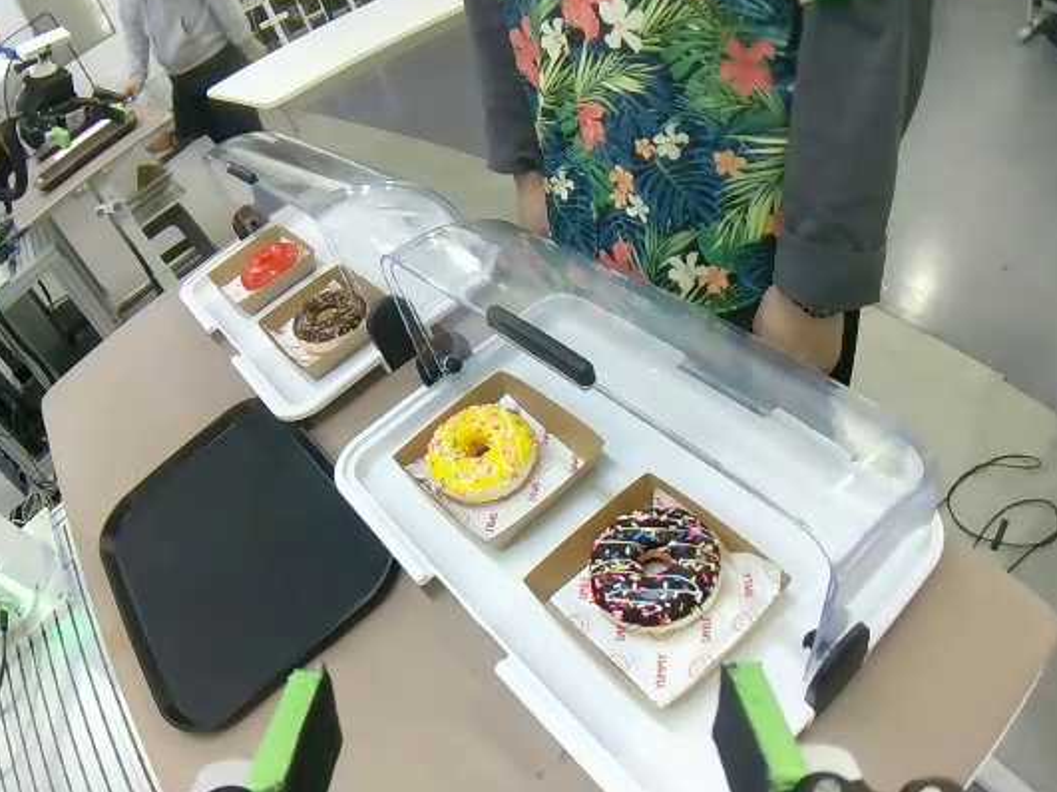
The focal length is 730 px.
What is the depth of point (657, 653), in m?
0.45
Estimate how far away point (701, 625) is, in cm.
45.1
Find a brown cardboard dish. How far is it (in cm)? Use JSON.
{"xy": [225, 275], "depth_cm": 98.9}
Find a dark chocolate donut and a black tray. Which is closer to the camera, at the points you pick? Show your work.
Dark chocolate donut: pixel (637, 595), depth ≈ 46.2 cm
Black tray: pixel (239, 556), depth ≈ 66.2 cm
Comparison: 46.2 < 66.2
Closer to the camera: dark chocolate donut
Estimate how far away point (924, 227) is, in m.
1.78
